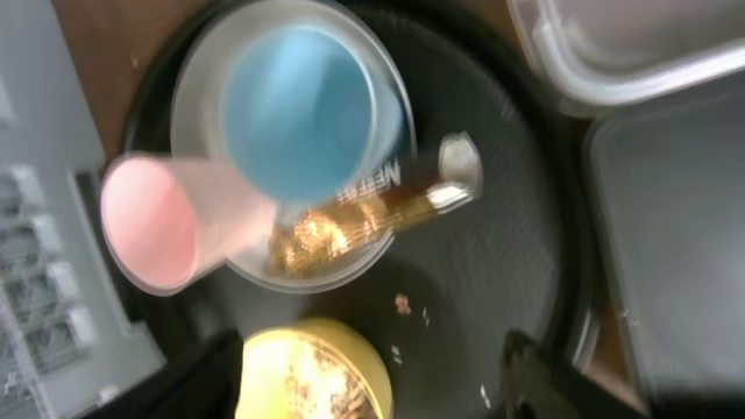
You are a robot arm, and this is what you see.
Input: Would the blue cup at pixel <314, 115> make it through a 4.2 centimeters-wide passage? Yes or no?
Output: no
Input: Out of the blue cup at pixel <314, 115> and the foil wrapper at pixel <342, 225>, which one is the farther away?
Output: the foil wrapper
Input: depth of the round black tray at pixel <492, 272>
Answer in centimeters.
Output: about 23.0 centimeters
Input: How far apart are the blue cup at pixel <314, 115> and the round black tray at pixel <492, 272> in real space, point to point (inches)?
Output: about 5.6 inches
